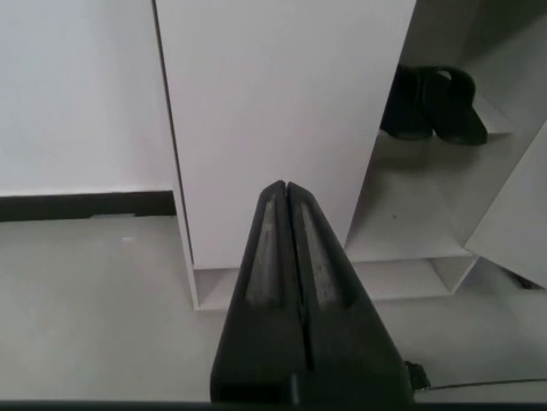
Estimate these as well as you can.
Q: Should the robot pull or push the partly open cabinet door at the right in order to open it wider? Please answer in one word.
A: Pull
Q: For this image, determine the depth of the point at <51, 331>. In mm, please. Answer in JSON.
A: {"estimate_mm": 595}
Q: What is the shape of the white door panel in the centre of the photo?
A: Flat and rectangular
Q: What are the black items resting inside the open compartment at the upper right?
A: A pair of slippers
